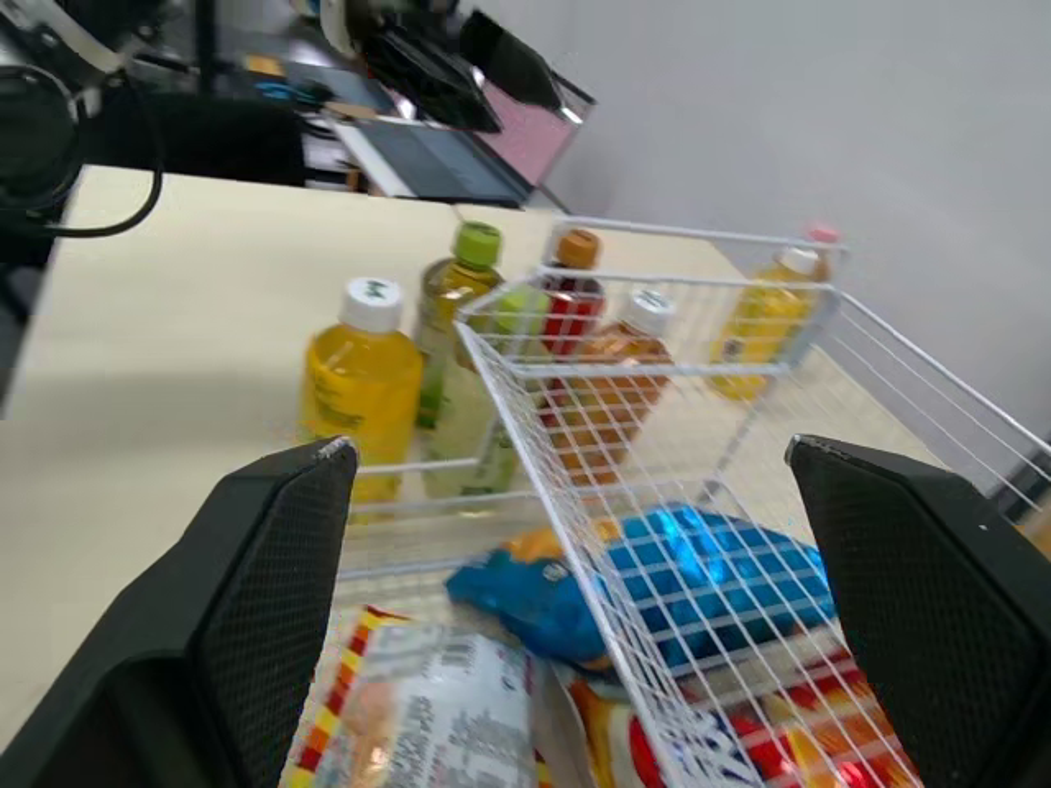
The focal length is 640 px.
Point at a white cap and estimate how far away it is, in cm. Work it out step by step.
Position in the image: (370, 307)
Edge pixels: (344, 301), (401, 309)
Apparent span = √((401 - 344)² + (309 - 301)²) = 58 px
Actual span ≈ 2.8 cm
Depth = focal length × actual span / apparent span = 640 × 2.8 / 58 = 30.9 cm
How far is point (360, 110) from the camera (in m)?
1.305
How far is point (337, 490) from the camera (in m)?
0.092
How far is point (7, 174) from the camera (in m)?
0.330
